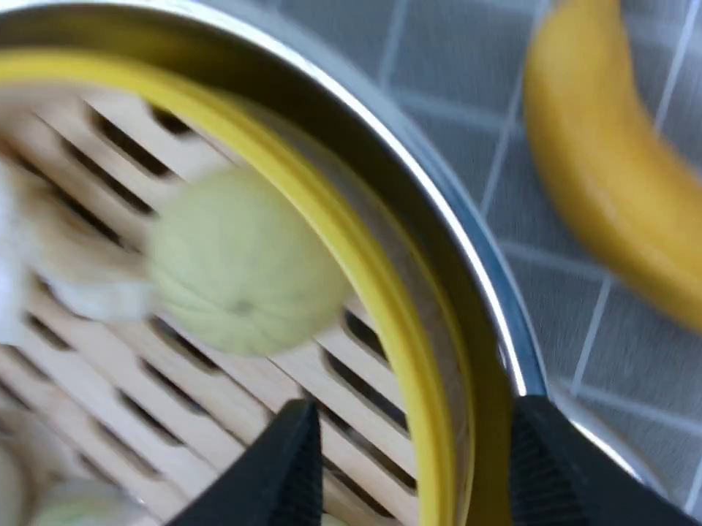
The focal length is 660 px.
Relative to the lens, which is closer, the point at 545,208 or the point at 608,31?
the point at 608,31

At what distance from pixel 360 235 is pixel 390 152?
24 mm

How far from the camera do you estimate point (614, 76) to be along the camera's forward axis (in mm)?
179

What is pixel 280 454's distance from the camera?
9.4 centimetres

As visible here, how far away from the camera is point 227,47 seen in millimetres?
158

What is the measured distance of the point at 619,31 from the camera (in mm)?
181

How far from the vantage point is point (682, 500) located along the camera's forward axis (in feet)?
0.684

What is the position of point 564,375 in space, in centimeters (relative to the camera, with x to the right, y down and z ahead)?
(7.1, 3.7, 21.5)

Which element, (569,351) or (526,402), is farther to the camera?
(569,351)

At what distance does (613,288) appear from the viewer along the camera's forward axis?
0.687 feet

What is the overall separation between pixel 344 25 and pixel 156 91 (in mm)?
104

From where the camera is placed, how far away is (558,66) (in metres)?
0.184

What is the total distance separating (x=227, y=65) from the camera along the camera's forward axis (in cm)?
16.1

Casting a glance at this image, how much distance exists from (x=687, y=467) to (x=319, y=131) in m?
0.158

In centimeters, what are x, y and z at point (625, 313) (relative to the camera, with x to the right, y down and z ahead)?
(8.8, 1.6, 20.9)

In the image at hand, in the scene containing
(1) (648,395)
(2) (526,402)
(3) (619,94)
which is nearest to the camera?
(2) (526,402)

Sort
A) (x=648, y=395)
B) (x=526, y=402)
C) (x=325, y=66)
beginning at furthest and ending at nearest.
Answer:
(x=648, y=395)
(x=325, y=66)
(x=526, y=402)

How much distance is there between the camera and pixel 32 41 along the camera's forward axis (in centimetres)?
17.4

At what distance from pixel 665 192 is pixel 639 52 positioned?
60 mm

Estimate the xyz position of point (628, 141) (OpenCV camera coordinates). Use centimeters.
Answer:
(7.4, -3.3, 17.5)

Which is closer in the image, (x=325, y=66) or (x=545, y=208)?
(x=325, y=66)

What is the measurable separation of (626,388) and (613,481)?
140mm

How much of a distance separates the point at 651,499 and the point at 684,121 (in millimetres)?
158
